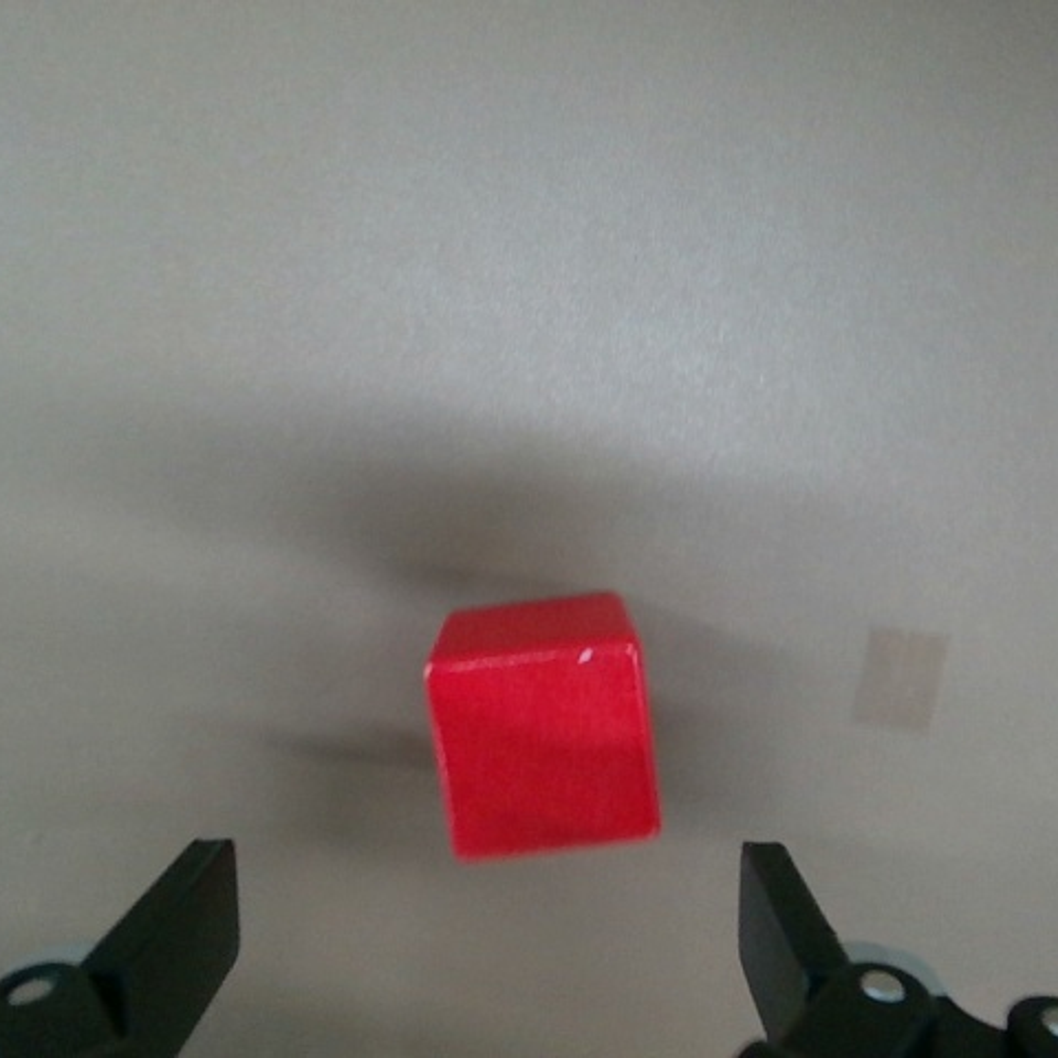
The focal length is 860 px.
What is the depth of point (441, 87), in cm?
21.9
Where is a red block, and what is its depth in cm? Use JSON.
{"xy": [541, 717], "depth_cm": 19.8}
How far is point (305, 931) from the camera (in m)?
0.26
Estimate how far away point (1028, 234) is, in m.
0.23
